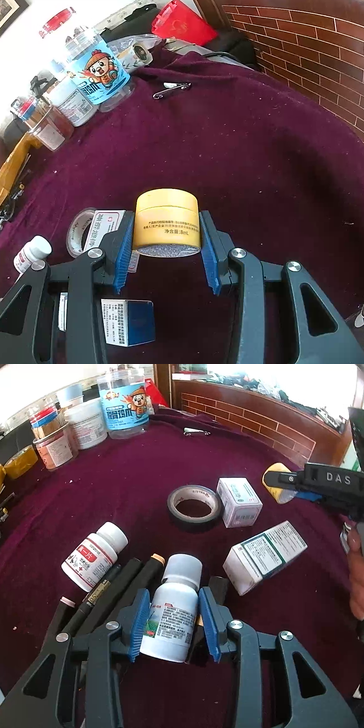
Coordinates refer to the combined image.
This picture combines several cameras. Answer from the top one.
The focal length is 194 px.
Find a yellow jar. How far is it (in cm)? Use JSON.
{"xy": [166, 223], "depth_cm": 9.9}
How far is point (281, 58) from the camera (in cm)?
66.7
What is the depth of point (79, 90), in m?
0.368
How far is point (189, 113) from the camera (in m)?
0.238
